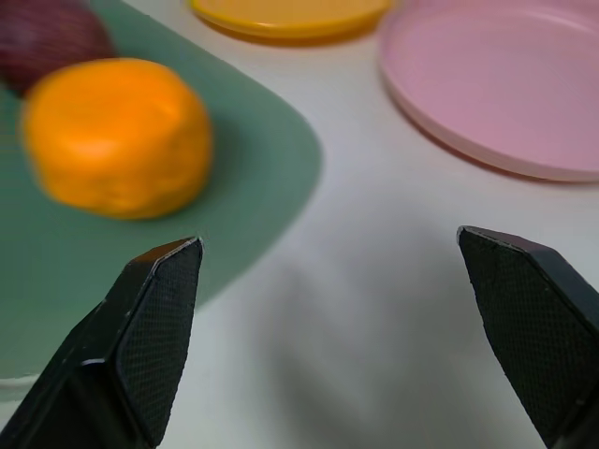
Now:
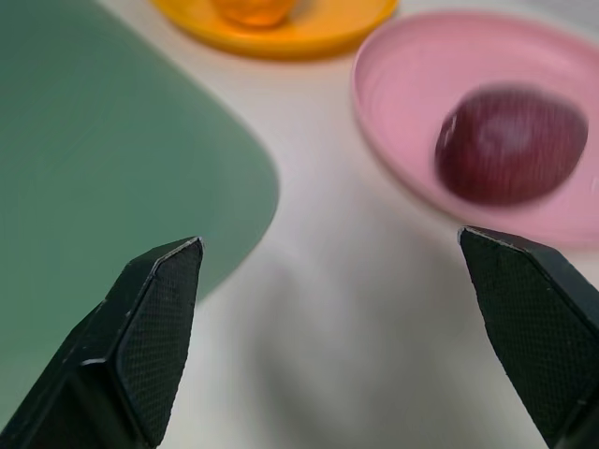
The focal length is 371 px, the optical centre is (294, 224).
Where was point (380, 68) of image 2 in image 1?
[400, 42]
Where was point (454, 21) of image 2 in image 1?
out of view
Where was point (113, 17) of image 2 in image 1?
[150, 17]
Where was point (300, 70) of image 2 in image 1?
[326, 50]
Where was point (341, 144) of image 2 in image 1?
[372, 108]
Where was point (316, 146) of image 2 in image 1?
[351, 111]
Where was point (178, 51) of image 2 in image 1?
[213, 42]
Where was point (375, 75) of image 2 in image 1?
[396, 47]
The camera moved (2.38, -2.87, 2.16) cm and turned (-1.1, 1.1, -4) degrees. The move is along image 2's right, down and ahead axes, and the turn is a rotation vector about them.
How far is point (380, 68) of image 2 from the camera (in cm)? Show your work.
Match in image 1: (400, 42)
Lens distortion: small
Corrected for the turn = (400, 42) rotated by (1.1, -1.1, 4) degrees = (406, 42)
Disparity in x = 406 - 380 = 26 px
Pixels from centre = 406 - 294 = 112 px
Depth = (focal length · move right - pixels from centre · move ahead) / disparity = (371 · 2.38 - 112 · 2.16) / 26 = (882.98 - 241.92) / 26 = 641.06 / 26 = 24.7 cm
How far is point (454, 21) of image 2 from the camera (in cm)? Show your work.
Match in image 1: out of view, so can't triangulate
Depth ≈ 26.1 cm
